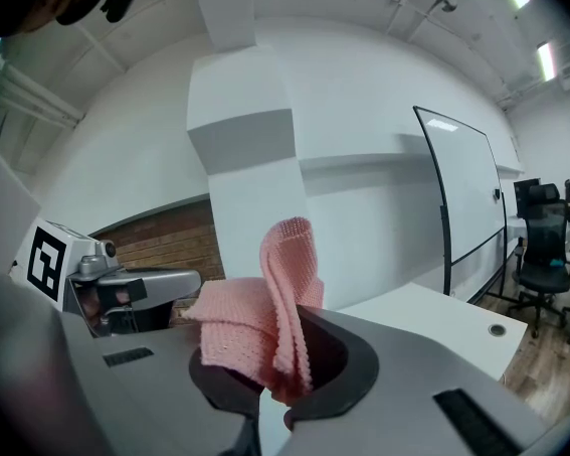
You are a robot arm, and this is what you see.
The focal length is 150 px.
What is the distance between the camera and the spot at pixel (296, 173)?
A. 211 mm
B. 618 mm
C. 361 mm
B
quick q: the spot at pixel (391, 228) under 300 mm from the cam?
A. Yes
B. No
B
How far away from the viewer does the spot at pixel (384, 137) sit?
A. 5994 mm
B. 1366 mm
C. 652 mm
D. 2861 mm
C
